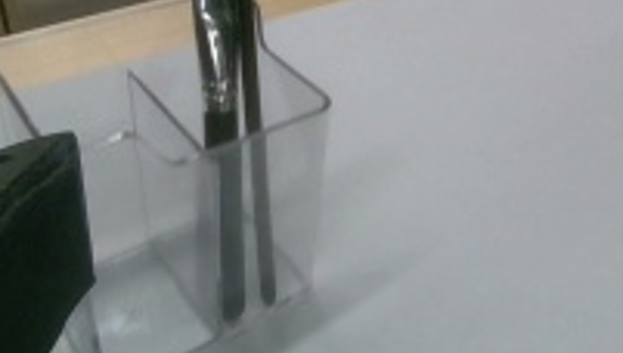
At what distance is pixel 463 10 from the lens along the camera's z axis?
456 millimetres

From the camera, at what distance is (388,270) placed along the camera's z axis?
272 millimetres

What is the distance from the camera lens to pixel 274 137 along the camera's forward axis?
19.8cm

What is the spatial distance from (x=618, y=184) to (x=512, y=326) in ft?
0.37

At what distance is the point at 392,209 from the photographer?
0.985 ft

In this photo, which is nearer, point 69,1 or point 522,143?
point 522,143

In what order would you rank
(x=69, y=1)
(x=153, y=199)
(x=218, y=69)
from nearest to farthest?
(x=153, y=199) < (x=218, y=69) < (x=69, y=1)

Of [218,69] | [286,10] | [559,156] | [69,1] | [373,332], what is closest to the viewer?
[218,69]

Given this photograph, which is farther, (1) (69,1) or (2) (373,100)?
(1) (69,1)

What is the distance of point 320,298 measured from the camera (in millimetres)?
260

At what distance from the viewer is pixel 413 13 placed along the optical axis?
44.6cm

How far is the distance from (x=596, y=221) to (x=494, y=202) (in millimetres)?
46

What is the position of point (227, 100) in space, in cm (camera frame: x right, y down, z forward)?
(-2.8, -2.6, 22.6)

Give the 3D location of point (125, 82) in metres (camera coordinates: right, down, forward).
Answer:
(-0.062, -0.032, 0.225)

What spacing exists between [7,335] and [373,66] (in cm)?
33.4

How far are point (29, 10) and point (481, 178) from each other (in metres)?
1.63

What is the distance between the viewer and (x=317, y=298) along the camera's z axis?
10.22 inches

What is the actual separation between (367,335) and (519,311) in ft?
0.20

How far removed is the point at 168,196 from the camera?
185 millimetres

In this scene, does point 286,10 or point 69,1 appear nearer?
point 286,10

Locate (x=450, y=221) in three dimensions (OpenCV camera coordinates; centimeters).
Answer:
(6.1, 1.9, 29.5)

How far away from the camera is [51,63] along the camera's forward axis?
0.21 meters

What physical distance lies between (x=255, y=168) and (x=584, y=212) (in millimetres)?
176
